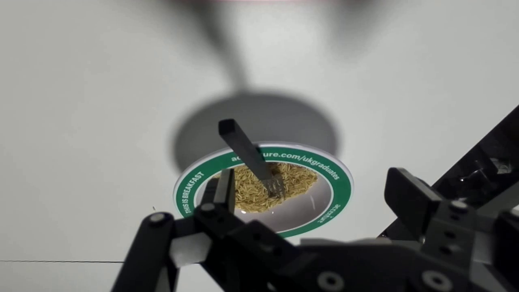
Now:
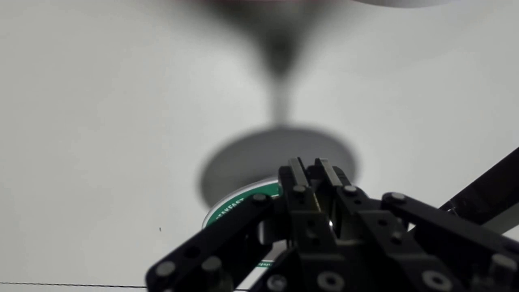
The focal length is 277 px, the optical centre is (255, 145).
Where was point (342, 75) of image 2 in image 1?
[293, 27]
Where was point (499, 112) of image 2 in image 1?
[501, 52]
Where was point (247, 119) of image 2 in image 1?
[206, 87]
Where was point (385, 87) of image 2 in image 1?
[348, 36]
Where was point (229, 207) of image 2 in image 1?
[197, 175]
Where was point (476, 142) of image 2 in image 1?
[479, 91]
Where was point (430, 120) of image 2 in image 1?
[413, 70]
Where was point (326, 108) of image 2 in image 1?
[286, 67]
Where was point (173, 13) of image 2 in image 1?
out of view
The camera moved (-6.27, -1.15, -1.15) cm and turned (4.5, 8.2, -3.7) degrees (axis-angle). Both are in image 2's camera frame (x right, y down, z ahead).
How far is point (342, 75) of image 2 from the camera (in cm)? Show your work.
In image 1: (293, 27)
Lens distortion: small
Without the rotation = (293, 27) rotated by (-4.5, -8.2, 3.7) degrees = (259, 54)
Parallax in x = 259 - 342 = -83 px
Pixels from centre = 259 - 255 = 4 px
Depth = (focal length * move right - pixels from centre * move ahead) / parallax = (277 * (-6.27) - 4 * (-1.15)) / (-83) = (-1736.79 - (-4.6)) / (-83) = -1732.19 / (-83) = 20.9 cm
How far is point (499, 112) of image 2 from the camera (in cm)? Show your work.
In image 1: (501, 52)
Lens distortion: small
Without the rotation = (501, 52) rotated by (-4.5, -8.2, 3.7) degrees = (438, 97)
Parallax in x = 438 - 499 = -61 px
Pixels from centre = 438 - 255 = 183 px
Depth = (focal length * move right - pixels from centre * move ahead) / parallax = (277 * (-6.27) - 183 * (-1.15)) / (-61) = (-1736.79 - (-210.45)) / (-61) = -1526.34 / (-61) = 25.0 cm
